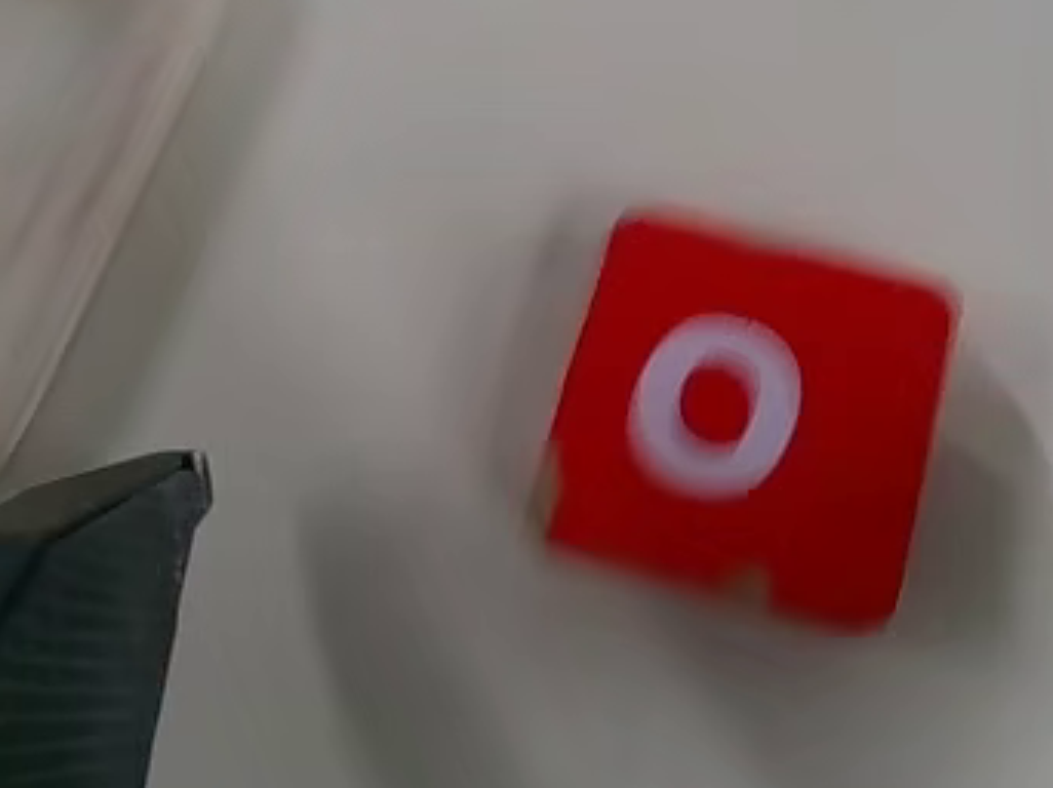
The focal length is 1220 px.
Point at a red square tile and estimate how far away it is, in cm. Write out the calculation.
Pixel: (755, 383)
Edge pixels: (569, 373), (923, 465)
Size in the image = sqrt((923 - 569)^2 + (465 - 373)^2) = 366 px
True size: about 3.6 cm
Depth = focal length * true size / size in the image = 1220 * 3.6 / 366 = 12.0 cm
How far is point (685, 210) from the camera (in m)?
0.132
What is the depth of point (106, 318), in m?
0.133
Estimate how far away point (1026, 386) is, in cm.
12.5
